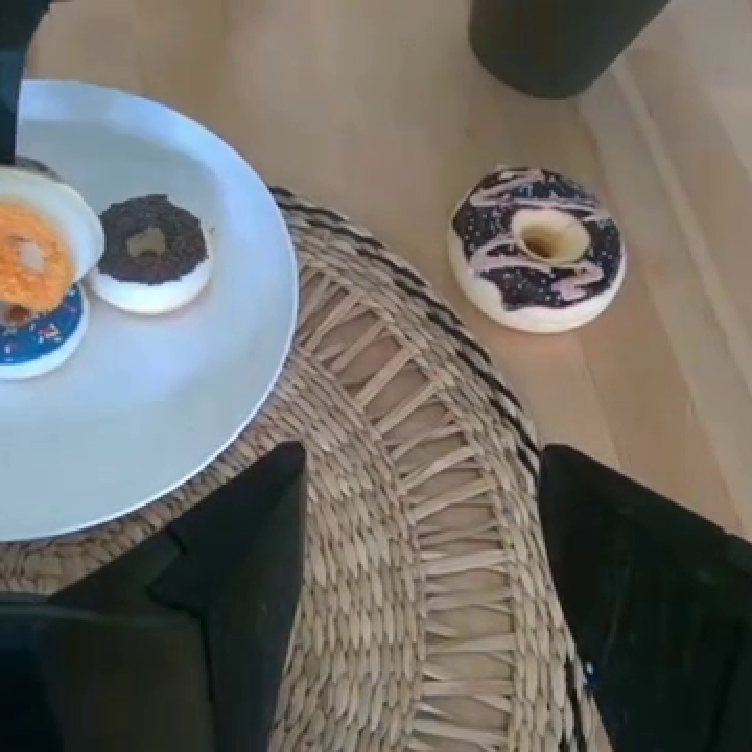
Q1. If the orange-crumbed donut at (5, 230) gets picked up only if it is not farther from the camera than the chocolate-topped donut at (535, 237), does the orange-crumbed donut at (5, 230) get picked up?
A1. yes

Q2. Which would take more copies to span the length of a table: the chocolate-topped donut at (535, 237) or the orange-crumbed donut at (5, 230)?
A2. the orange-crumbed donut

Q3. First claim: the orange-crumbed donut at (5, 230) is nearer the camera than the chocolate-topped donut at (535, 237). Second claim: the chocolate-topped donut at (535, 237) is nearer the camera than the orange-crumbed donut at (5, 230). Which is false, the first claim or the second claim?
A3. the second claim

Q4. Seen through the front of a slide of this image, which side holds the orange-crumbed donut at (5, 230), right or left?
A4. left

Q5. If the chocolate-topped donut at (535, 237) should be pushed toward the orange-crumbed donut at (5, 230), do the fingers go on its right or left side in the camera image?
A5. right

Q6. If a robot wrongly reported which side of the chocolate-topped donut at (535, 237) the blue sprinkled donut at (5, 335) is on, what did it report, right or left?
A6. right

